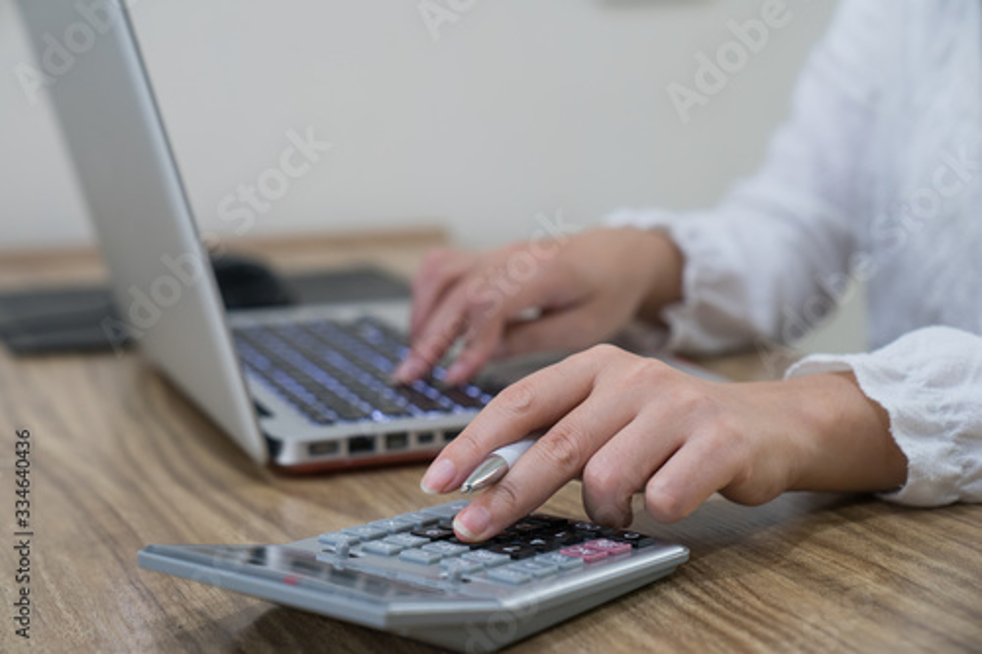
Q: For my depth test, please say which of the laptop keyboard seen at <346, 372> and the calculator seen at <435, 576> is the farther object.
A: The laptop keyboard
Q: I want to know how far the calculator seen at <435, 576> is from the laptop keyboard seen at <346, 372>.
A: 0.26 m
